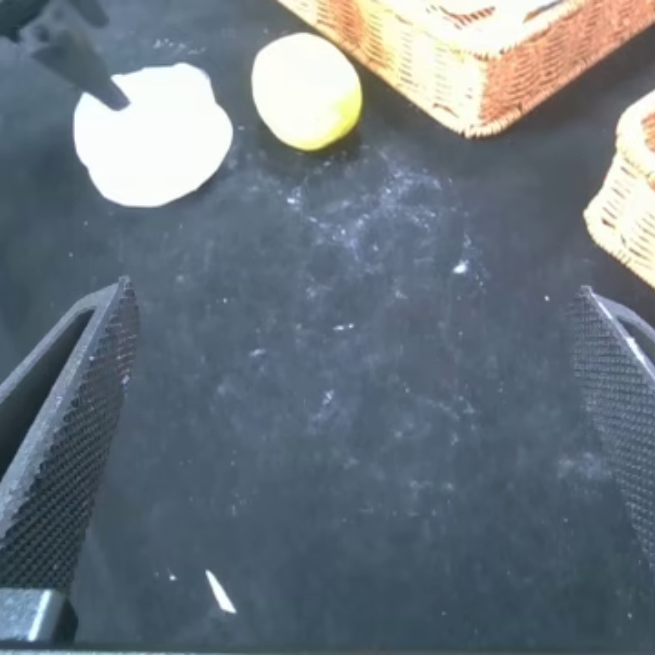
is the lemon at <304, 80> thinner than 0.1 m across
Yes
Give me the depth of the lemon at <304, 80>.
14.3 in
